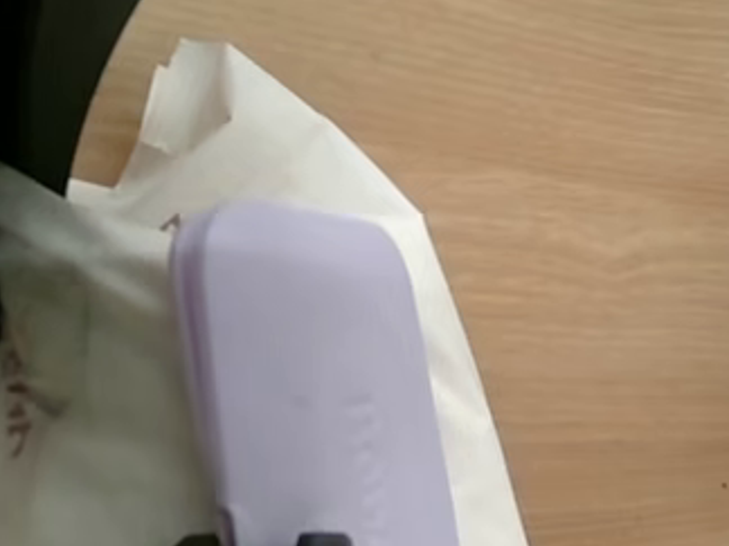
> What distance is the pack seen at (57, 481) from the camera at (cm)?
13.5 centimeters.
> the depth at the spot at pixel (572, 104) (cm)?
29.1 centimeters.
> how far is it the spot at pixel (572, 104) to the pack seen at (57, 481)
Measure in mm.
214 millimeters.
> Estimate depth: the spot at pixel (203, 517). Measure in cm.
11.9 centimeters.
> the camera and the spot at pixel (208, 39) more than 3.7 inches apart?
Yep.
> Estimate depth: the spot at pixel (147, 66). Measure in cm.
21.8 centimeters.
